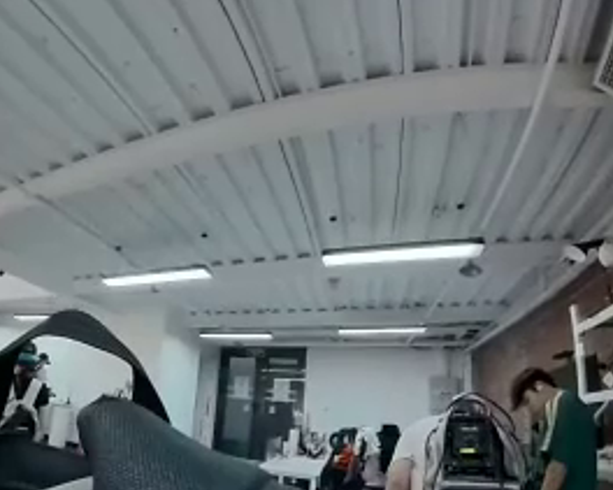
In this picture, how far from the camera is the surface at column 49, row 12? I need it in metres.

1.253 m

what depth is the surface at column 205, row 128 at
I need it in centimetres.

203.0 cm

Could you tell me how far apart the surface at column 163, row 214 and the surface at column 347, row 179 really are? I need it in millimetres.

1599 mm

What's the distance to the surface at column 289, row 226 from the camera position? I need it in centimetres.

338.9 cm

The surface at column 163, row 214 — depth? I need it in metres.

3.045 m

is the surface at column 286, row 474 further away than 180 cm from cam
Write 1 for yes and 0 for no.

1

